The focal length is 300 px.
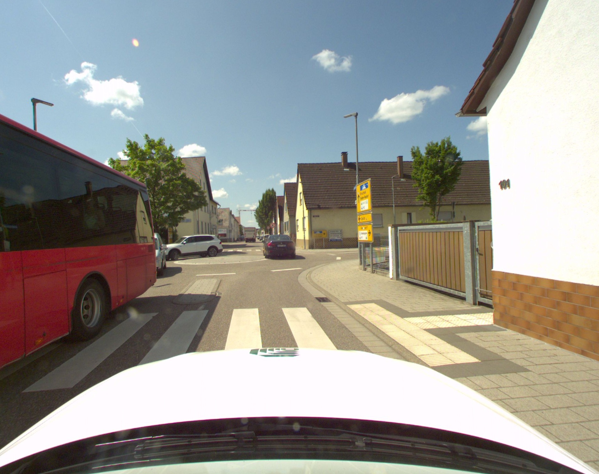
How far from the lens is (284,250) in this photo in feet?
57.0

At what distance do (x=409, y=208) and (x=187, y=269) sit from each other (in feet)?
76.3

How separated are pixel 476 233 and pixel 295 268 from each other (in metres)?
8.01

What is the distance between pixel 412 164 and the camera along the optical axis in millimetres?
29537

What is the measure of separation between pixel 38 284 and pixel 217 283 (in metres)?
6.21

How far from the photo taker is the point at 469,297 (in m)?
6.39

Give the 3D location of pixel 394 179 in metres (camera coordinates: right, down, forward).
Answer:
(9.67, -5.90, 32.35)

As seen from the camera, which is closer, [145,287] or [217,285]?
[145,287]

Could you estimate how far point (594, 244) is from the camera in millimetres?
3608

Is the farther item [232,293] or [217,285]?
[217,285]

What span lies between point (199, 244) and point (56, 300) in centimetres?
1757

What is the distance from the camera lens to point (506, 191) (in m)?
4.69

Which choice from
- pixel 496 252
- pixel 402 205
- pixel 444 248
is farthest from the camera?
pixel 402 205

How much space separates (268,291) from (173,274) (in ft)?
19.8

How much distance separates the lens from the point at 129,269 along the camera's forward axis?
5.83m

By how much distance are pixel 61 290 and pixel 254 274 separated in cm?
795

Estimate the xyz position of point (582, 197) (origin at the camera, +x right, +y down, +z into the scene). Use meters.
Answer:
(3.15, -0.44, 3.72)

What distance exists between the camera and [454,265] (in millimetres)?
6899

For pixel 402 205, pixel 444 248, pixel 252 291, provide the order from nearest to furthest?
1. pixel 444 248
2. pixel 252 291
3. pixel 402 205

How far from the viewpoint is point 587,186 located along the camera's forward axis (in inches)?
144

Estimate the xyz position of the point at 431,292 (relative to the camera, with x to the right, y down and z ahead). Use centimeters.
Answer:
(310, 129, 753)

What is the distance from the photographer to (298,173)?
33.1 meters

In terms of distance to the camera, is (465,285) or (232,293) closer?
(465,285)
